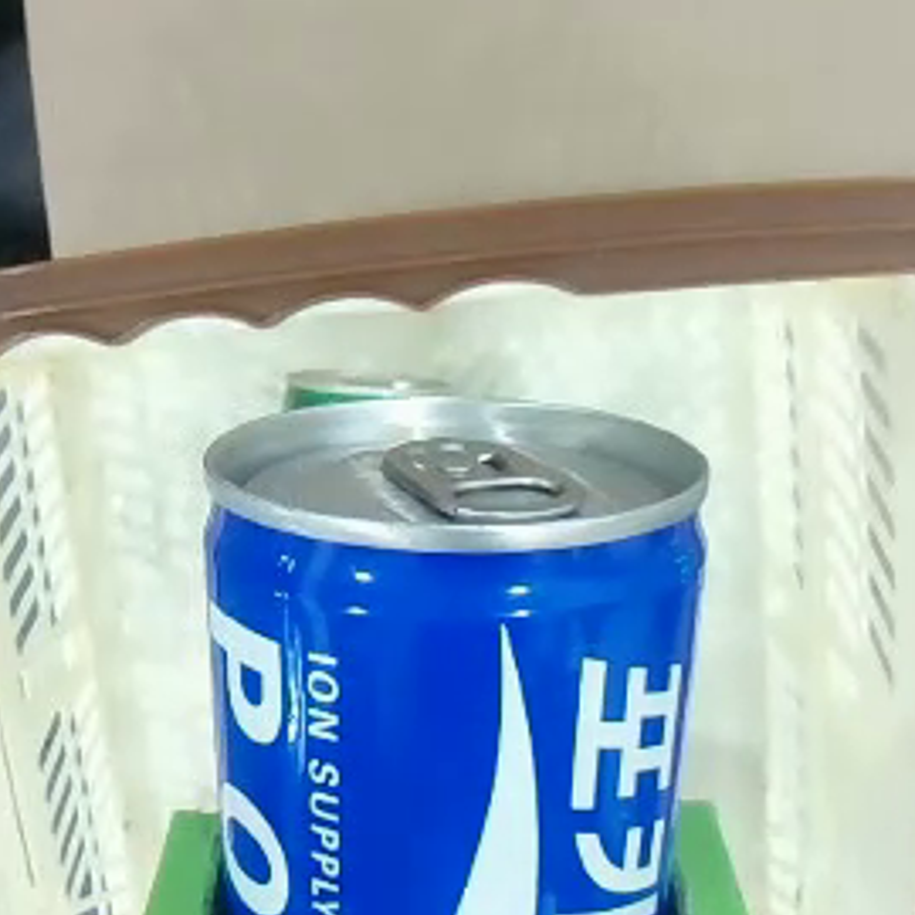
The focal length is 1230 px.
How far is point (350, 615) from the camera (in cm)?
10.6
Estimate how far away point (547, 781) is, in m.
0.108
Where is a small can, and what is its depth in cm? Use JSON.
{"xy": [459, 584], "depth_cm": 10.3}
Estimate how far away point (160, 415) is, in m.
0.417
